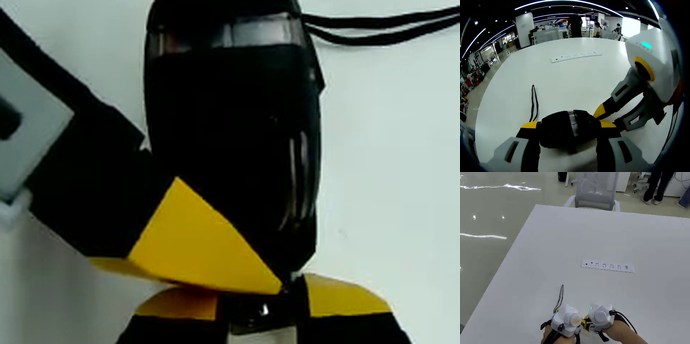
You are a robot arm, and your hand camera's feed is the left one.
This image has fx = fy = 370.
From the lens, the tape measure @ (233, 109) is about 8.4cm away.
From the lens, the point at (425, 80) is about 16.7cm away.
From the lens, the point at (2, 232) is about 15.2cm away.
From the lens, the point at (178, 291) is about 10.1cm away.
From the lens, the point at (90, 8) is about 22.8cm away.
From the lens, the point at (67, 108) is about 6.3cm away.
